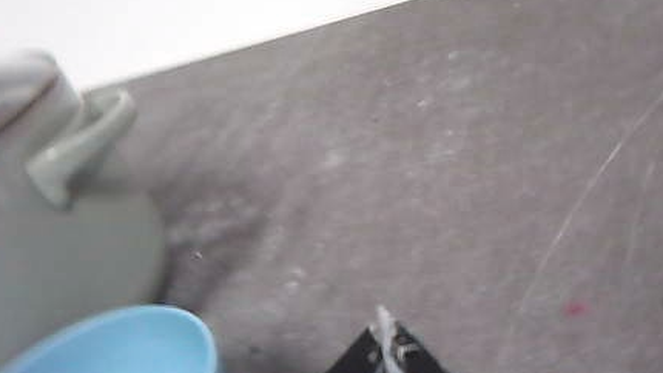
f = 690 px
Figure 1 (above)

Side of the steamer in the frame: left.
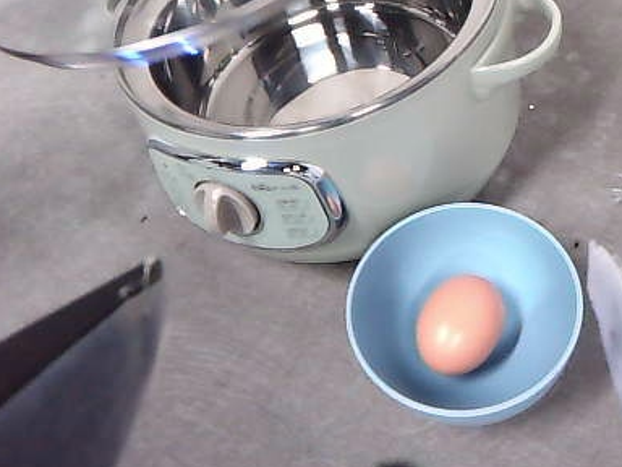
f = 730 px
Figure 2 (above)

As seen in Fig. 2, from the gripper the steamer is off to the right.
